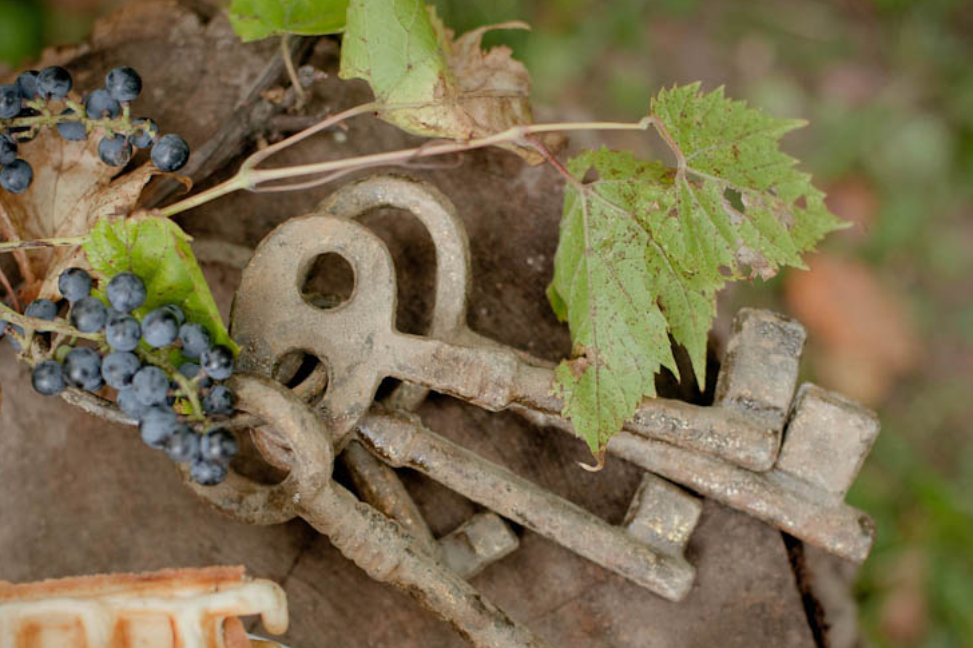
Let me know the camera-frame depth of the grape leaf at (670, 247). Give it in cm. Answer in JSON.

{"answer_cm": 35.2}

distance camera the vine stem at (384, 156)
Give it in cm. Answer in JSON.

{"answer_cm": 34.1}

